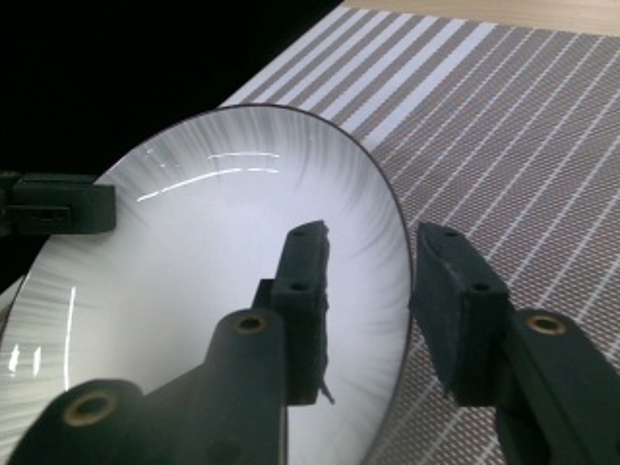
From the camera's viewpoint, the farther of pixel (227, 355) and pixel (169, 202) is pixel (169, 202).
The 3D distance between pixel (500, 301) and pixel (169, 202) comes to 180 millimeters.
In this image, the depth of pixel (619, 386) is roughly 52 millimeters.
